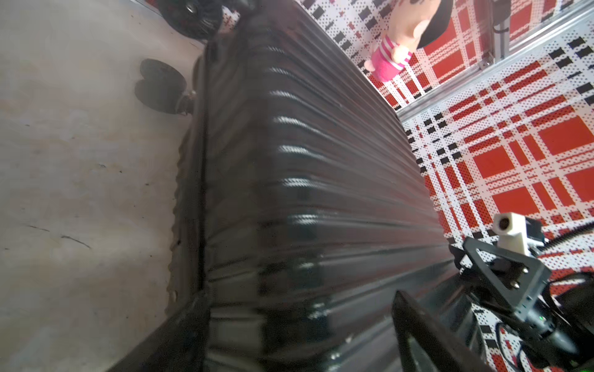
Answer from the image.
The left/right displacement of the spoked wheel @ 195,17 relative to the tool tip is 9 centimetres left.
The fingertips would draw level with the spoked wheel @ 195,17 after a forward move of 16 centimetres.
